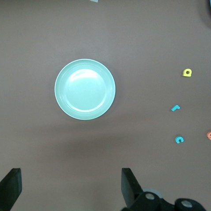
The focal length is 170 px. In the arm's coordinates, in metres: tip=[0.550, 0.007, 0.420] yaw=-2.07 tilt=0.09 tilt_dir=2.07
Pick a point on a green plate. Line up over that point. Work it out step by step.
Green plate: at (85, 89)
Spot straight below the gripper: (85, 105)
Gap right in the picture ≈ 0.000 m
Gap up in the picture ≈ 0.054 m
Picture right, in the arm's axes = (cos(yaw), sin(yaw)) = (cos(-2.07), sin(-2.07)) = (-0.479, -0.878)
Picture up, in the arm's axes = (-sin(yaw), cos(yaw)) = (0.878, -0.479)
Move = gap right × picture right + gap up × picture up = 0.000 × (-0.479, -0.878) + 0.054 × (0.878, -0.479) = (0.047, -0.026) m
Goal = tip + move = (0.550, 0.007) + (0.047, -0.026) = (0.597, -0.019) m
Distance to move = √(0.047² + (-0.026)²) = 0.054 m
Lined up before the move (within 0.02 m)? 0.054 ≥ 0.02, so no
